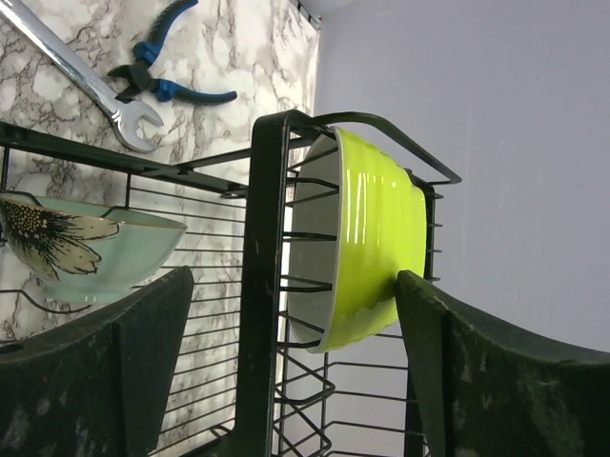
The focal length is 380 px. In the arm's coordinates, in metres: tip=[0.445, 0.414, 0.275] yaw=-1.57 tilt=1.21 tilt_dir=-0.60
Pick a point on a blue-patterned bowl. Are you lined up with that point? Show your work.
Blue-patterned bowl: at (90, 251)
Going straight down, the gripper lands at: (293, 280)
Gap right in the image ≈ -0.012 m
Gap up in the image ≈ 0.010 m
Image right, in the arm's axes = (cos(yaw), sin(yaw)) = (cos(-1.57), sin(-1.57)) = (0.001, -1.000)
Image up, in the arm's axes = (-sin(yaw), cos(yaw)) = (1.000, 0.001)
Move = gap right · image right + gap up · image up = -0.012 · (0.001, -1.000) + 0.010 · (1.000, 0.001) = (0.010, 0.012) m
New position = tip + move = (0.445, 0.414) + (0.010, 0.012) = (0.455, 0.426) m
Distance to move = √(0.010² + 0.012²) = 0.016 m
Lined up (within 0.02 m)? 0.016 < 0.02, so yes
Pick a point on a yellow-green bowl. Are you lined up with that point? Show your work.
Yellow-green bowl: at (376, 214)
Going straight down, the gripper lands at: (293, 280)
Gap right in the image ≈ 0.013 m
Gap up in the image ≈ 0.025 m
Image right, in the arm's axes = (cos(yaw), sin(yaw)) = (cos(-1.57), sin(-1.57)) = (0.001, -1.000)
Image up, in the arm's axes = (-sin(yaw), cos(yaw)) = (1.000, 0.001)
Move = gap right · image right + gap up · image up = 0.013 · (0.001, -1.000) + 0.025 · (1.000, 0.001) = (0.025, -0.013) m
New position = tip + move = (0.445, 0.414) + (0.025, -0.013) = (0.470, 0.401) m
Distance to move = √(0.025² + (-0.013)²) = 0.028 m
Lined up (within 0.02 m)? 0.028 ≥ 0.02, so no
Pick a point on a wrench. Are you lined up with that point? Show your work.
Wrench: at (124, 114)
Going straight down, the gripper lands at: (293, 280)
Gap right in the image ≈ 0.067 m (as if seen from straight overhead; perspective puts the point's pixel left of the landing spot)
Gap up in the image ≈ 0.133 m
Image right, in the arm's axes = (cos(yaw), sin(yaw)) = (cos(-1.57), sin(-1.57)) = (0.001, -1.000)
Image up, in the arm's axes = (-sin(yaw), cos(yaw)) = (1.000, 0.001)
Move = gap right · image right + gap up · image up = 0.067 · (0.001, -1.000) + 0.133 · (1.000, 0.001) = (0.133, -0.067) m
New position = tip + move = (0.445, 0.414) + (0.133, -0.067) = (0.578, 0.347) m
Distance to move = √(0.133² + (-0.067)²) = 0.149 m
Lined up (within 0.02 m)? 0.149 ≥ 0.02, so no
